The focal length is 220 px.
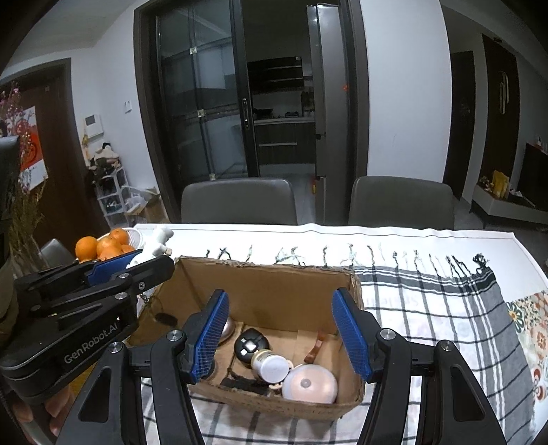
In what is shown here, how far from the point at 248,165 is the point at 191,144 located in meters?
0.483

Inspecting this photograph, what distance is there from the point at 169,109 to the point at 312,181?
1973 millimetres

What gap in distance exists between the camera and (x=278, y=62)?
2560mm

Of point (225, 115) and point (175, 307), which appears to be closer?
point (175, 307)

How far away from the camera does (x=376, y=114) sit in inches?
41.26

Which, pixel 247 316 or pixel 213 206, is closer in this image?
pixel 247 316

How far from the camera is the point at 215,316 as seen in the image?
0.090 meters

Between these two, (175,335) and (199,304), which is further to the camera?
(199,304)

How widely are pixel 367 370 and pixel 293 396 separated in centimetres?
20.2

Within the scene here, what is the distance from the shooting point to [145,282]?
0.114m

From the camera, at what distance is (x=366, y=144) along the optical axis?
1.158 m

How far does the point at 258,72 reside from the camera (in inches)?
106.26

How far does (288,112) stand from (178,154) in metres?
2.232

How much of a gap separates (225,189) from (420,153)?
1.223 metres

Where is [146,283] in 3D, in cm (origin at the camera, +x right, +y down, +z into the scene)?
(-8.0, 3.7, 11.4)

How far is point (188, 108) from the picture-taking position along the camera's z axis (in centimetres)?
131.3

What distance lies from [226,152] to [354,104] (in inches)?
36.23

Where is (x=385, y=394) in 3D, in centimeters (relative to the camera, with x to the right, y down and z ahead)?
(3.4, 5.2, 4.3)

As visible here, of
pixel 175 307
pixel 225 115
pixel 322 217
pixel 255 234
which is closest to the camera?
pixel 175 307

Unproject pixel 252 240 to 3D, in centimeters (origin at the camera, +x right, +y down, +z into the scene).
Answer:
(-5.4, 4.5, 54.4)

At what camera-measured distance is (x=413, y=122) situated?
1.012 m

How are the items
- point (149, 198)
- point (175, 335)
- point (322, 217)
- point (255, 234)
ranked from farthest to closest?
point (322, 217) > point (149, 198) > point (255, 234) > point (175, 335)

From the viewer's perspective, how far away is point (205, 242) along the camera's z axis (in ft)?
1.830
